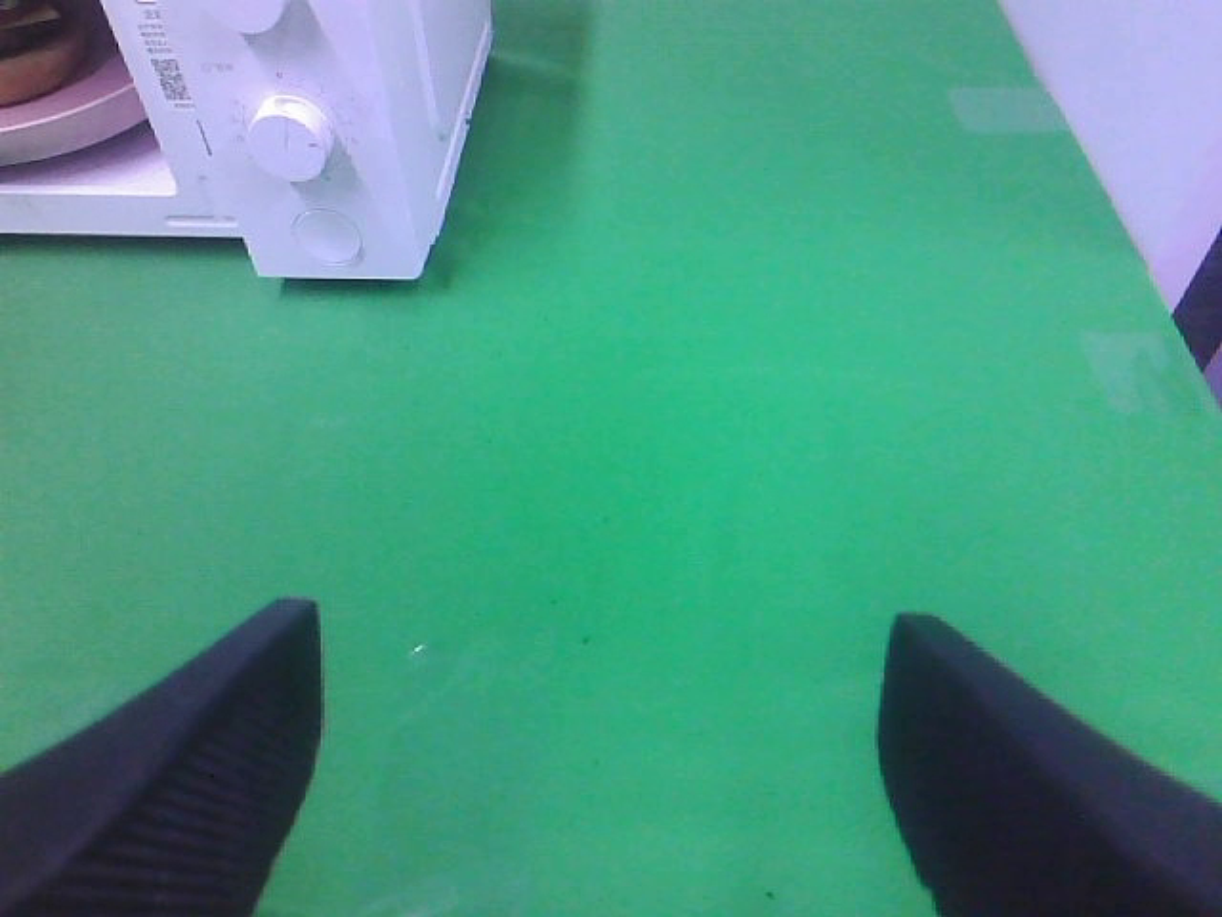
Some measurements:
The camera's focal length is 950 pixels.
**What is the position of the round button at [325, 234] expressed in the camera frame? Axes: x forward, y left, z up. Answer in cm.**
(49.7, 14.8, 9.8)

